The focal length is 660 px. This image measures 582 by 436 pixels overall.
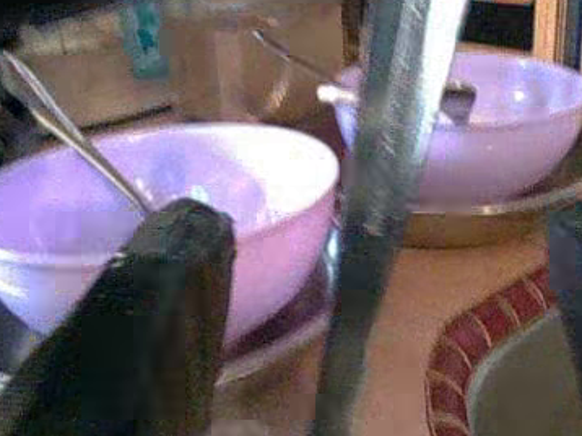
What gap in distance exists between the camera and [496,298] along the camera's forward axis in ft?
0.944

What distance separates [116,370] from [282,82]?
0.410 m

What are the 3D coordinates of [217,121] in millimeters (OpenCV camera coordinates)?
(-53, -71, 476)

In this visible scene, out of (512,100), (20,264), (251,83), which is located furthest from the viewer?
(251,83)

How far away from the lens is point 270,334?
234 millimetres

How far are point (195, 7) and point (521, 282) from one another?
287 mm

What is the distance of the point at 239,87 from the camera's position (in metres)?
0.452

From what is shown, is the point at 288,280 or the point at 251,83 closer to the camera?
the point at 288,280

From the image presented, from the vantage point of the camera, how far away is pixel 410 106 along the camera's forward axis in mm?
70

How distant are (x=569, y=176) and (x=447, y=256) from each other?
0.078 meters

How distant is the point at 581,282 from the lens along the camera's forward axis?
3.37 inches

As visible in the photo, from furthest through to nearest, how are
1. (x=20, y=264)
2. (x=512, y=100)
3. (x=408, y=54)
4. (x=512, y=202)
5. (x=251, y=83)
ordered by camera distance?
(x=251, y=83), (x=512, y=100), (x=512, y=202), (x=20, y=264), (x=408, y=54)

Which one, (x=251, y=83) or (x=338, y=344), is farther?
(x=251, y=83)

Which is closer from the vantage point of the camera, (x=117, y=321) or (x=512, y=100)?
(x=117, y=321)

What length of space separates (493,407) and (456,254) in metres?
0.082

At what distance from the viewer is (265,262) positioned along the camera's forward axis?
217mm

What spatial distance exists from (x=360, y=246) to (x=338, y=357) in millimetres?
17

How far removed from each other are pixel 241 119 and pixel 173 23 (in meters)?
0.093

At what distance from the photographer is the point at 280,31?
0.444 meters

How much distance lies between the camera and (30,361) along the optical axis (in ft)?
0.222

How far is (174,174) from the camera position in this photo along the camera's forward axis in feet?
1.049

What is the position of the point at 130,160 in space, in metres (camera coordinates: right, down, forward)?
(-0.076, -0.028, 0.317)

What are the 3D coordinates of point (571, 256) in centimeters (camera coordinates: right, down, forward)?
(3.9, 0.5, 8.7)
